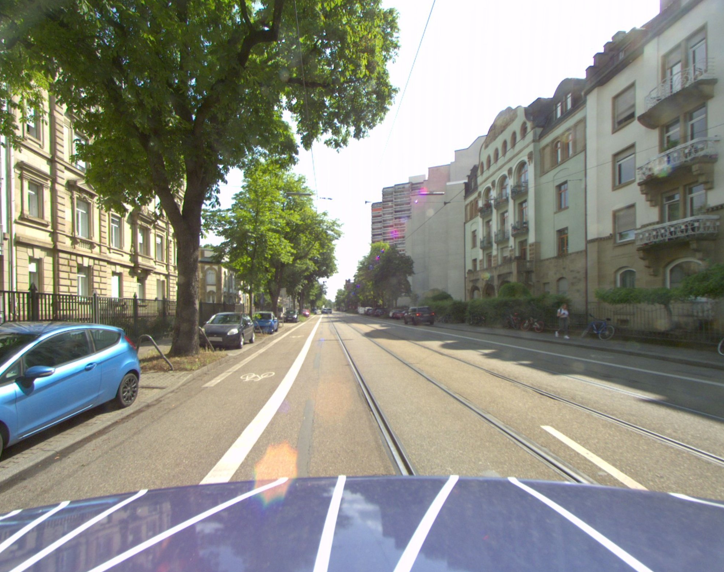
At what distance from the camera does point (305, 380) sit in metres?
7.52

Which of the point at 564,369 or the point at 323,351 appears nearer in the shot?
the point at 564,369

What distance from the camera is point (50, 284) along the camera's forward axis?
53.0 ft

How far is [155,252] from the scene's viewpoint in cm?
2691

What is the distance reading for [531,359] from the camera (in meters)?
10.8

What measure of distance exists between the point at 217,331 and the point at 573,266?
80.4ft

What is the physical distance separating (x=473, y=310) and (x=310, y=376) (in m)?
21.4

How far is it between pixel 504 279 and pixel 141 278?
98.9ft

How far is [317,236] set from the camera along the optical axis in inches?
979

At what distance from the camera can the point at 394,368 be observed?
889cm

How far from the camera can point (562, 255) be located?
26.1 meters

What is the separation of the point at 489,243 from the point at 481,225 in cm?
316

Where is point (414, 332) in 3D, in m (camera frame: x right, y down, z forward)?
(3.31, 3.04, 21.21)

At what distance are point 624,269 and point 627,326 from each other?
11.3 feet

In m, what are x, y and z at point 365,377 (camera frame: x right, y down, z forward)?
(0.07, 2.20, 7.86)

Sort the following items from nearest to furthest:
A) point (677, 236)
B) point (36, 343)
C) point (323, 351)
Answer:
point (36, 343) < point (323, 351) < point (677, 236)

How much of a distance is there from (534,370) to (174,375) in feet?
29.9

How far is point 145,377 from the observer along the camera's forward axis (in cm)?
748

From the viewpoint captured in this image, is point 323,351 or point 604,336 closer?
point 323,351

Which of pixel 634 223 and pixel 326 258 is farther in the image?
pixel 326 258

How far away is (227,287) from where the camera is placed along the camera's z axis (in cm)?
4680

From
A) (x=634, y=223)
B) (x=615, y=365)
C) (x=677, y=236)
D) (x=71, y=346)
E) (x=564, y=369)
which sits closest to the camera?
(x=71, y=346)

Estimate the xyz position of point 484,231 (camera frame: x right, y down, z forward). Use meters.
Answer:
(13.33, -5.85, 37.86)
